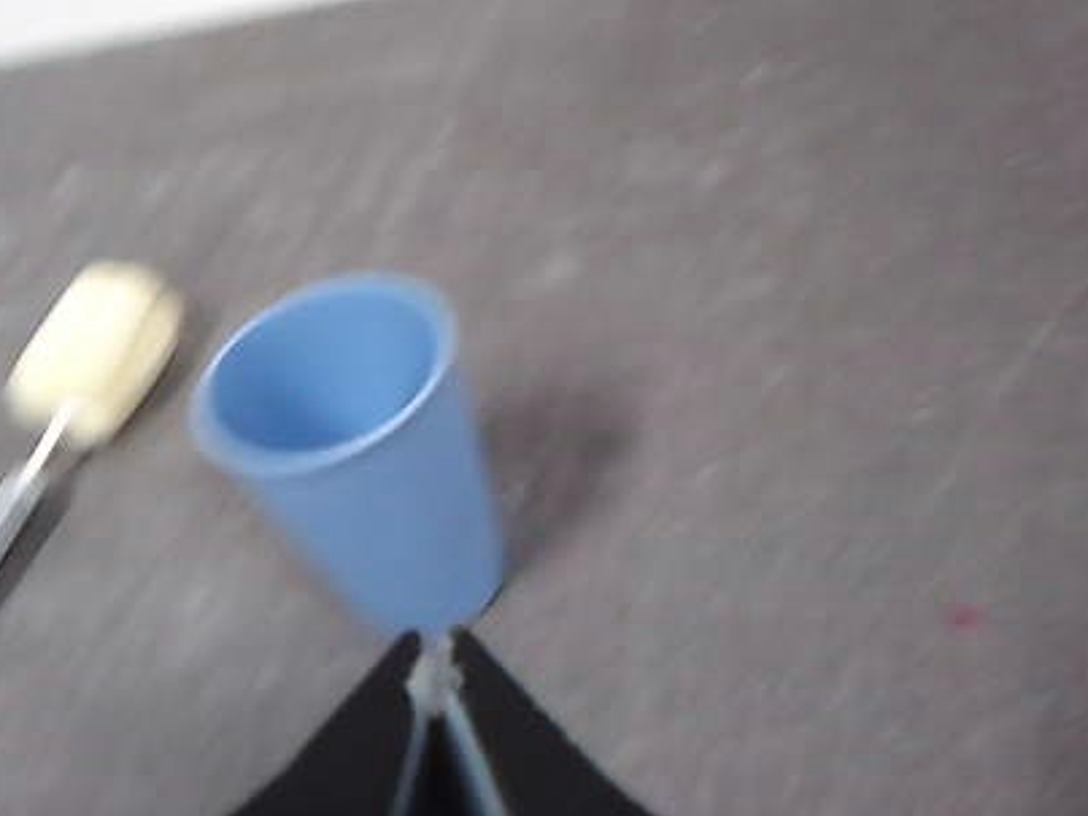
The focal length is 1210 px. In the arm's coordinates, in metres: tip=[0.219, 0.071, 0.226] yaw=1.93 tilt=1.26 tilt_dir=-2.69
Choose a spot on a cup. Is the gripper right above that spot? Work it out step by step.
Cup: at (357, 449)
Going straight down, the gripper lands: below the image
Gap right in the image ≈ -0.051 m
Gap up in the image ≈ 0.166 m
Image right, in the arm's axes = (cos(yaw), sin(yaw)) = (cos(1.93), sin(1.93)) = (-0.352, 0.936)
Image up, in the arm's axes = (-sin(yaw), cos(yaw)) = (-0.936, -0.352)
Move = gap right * image right + gap up * image up = -0.051 * (-0.352, 0.936) + 0.166 * (-0.936, -0.352) = (-0.137, -0.106) m
Target = tip + move = (0.219, 0.071) + (-0.137, -0.106) = (0.082, -0.035) m
Length of the move = sqrt((-0.137)^2 + (-0.106)^2) = 0.173 m
Lined up (within 0.02 m)? 0.173 >= 0.02, so no
